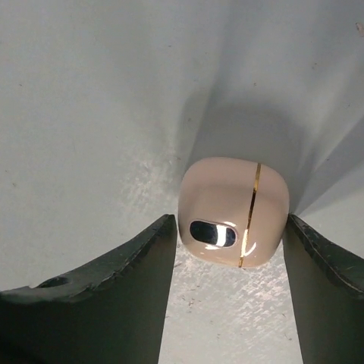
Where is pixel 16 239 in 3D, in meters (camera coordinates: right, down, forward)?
(-0.097, 0.034, 0.208)

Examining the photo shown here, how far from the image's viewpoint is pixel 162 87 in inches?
4.80

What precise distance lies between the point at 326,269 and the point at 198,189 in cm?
5.9

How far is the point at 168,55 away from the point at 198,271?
0.399ft

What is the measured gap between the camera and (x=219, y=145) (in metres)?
0.13

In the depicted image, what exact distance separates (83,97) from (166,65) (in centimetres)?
3.8

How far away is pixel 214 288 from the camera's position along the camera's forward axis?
7.73 inches

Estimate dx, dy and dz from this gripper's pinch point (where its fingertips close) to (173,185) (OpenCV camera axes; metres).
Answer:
(-0.025, -0.016, 0.003)

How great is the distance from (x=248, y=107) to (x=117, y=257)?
0.07 m

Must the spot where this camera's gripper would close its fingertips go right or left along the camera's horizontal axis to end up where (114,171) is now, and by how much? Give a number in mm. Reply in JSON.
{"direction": "left", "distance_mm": 51}

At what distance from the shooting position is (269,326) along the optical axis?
21.0cm

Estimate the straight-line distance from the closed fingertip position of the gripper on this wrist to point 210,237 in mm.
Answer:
22

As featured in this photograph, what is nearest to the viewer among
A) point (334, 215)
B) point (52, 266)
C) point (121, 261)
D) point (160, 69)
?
point (121, 261)

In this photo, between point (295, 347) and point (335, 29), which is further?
point (295, 347)

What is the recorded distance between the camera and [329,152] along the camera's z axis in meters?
0.12

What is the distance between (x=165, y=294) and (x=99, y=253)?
82mm

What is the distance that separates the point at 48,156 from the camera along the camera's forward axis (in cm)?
15.8

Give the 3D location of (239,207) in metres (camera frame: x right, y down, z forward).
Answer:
(0.022, 0.010, 0.121)

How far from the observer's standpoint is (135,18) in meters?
0.11

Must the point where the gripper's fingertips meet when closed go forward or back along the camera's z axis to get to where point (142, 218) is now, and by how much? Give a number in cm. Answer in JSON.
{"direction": "forward", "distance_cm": 2.3}

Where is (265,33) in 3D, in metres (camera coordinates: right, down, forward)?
(0.027, -0.047, 0.101)

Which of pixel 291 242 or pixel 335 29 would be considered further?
pixel 291 242

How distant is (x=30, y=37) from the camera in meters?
0.12

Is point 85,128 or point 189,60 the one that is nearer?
point 189,60

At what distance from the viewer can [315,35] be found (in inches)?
3.82

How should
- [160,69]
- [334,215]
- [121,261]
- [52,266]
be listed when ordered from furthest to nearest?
[52,266], [334,215], [160,69], [121,261]

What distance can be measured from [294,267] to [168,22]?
0.10 meters
